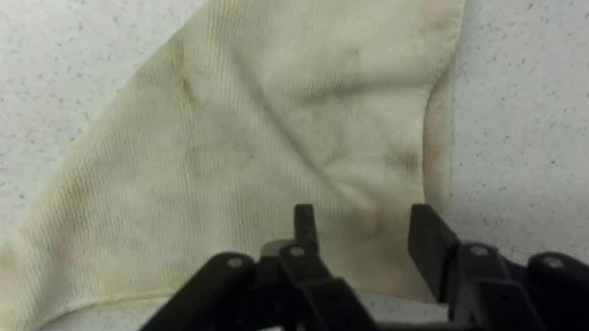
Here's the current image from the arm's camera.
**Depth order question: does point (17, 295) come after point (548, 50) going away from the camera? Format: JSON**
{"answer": false}

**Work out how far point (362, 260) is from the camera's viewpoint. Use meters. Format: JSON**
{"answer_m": 0.228}

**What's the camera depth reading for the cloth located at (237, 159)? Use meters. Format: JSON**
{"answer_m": 0.215}

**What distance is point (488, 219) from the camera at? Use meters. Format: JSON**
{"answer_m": 0.251}

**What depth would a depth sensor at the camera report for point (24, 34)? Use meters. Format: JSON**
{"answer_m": 0.202}

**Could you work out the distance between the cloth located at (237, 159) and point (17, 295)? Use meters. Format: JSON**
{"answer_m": 0.126}

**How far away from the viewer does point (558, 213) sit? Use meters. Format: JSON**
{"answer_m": 0.257}

